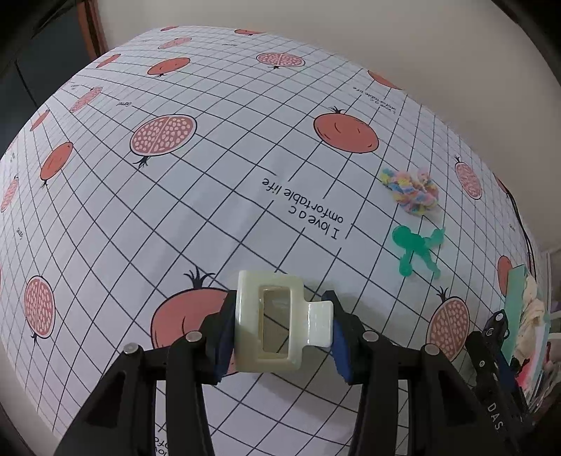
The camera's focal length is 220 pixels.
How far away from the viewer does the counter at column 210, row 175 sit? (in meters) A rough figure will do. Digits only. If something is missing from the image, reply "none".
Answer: 0.13
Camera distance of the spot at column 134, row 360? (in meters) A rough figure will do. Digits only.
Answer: 0.06
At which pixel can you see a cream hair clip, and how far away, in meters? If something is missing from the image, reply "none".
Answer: column 277, row 321, 0.11 m
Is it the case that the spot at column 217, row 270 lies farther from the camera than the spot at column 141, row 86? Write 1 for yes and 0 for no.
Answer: 0
